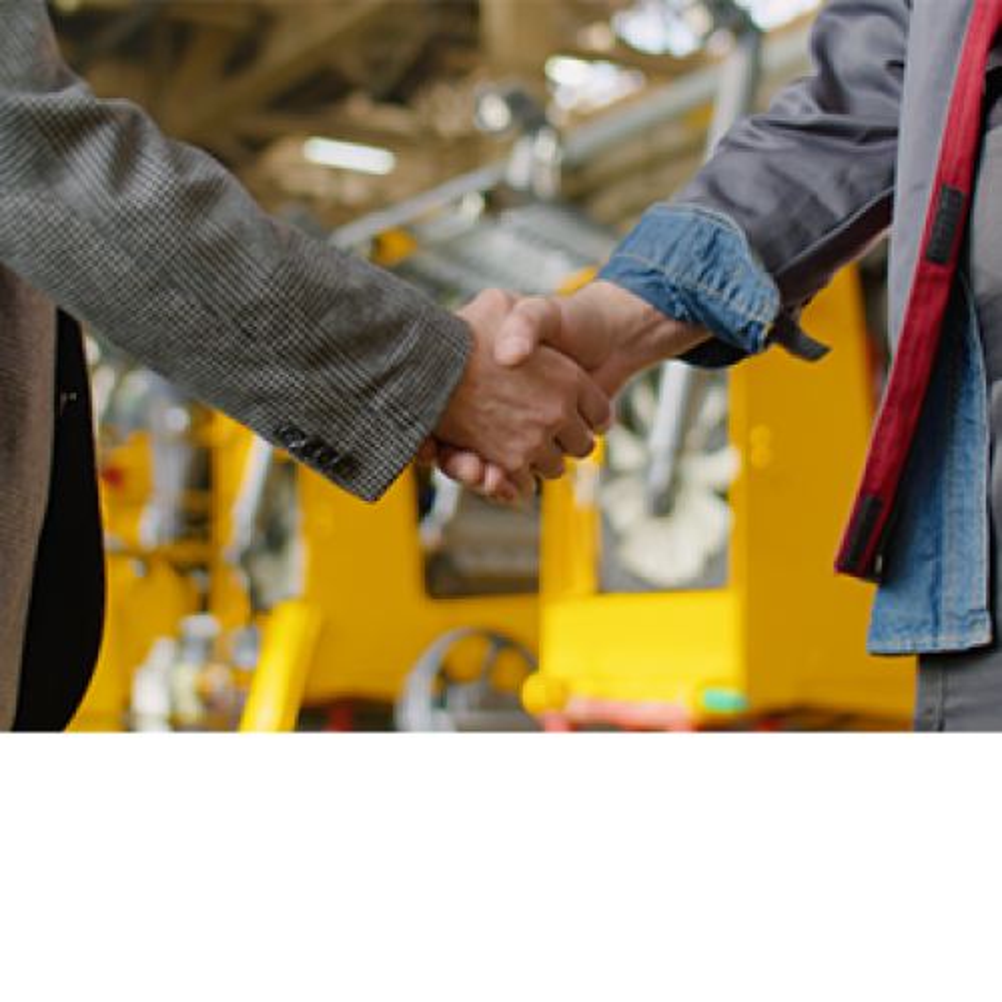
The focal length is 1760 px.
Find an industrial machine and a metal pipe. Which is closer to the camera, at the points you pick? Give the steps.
Industrial machine: pixel (760, 582), depth ~ 356.5 cm
Metal pipe: pixel (588, 139), depth ~ 477.5 cm
Compare the depths: 356.5 < 477.5
Answer: industrial machine
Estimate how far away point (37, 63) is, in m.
2.062
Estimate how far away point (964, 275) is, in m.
2.011
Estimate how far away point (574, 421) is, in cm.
241.6
